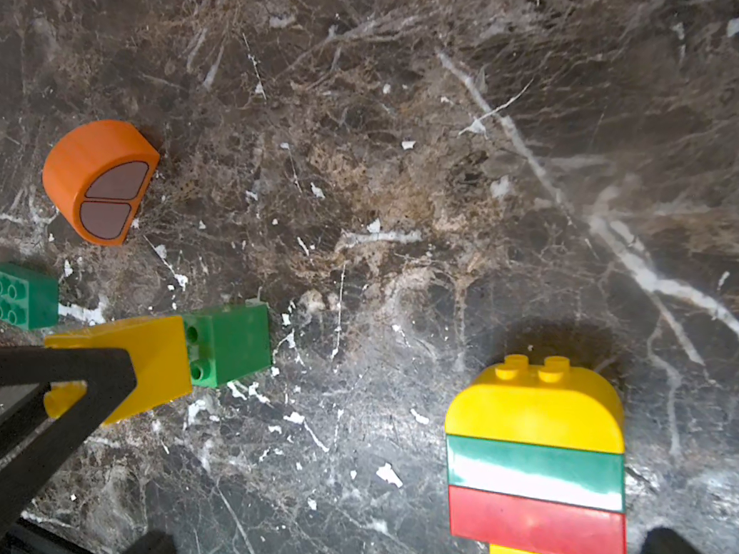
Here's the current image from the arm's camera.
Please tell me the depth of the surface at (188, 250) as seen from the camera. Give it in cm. 29 cm
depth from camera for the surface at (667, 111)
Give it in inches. 6 in
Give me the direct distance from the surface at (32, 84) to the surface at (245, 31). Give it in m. 0.19 m
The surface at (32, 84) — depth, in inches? 14 in
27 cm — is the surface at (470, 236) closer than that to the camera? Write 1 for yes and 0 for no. 1
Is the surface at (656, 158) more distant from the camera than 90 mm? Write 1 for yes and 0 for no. 1
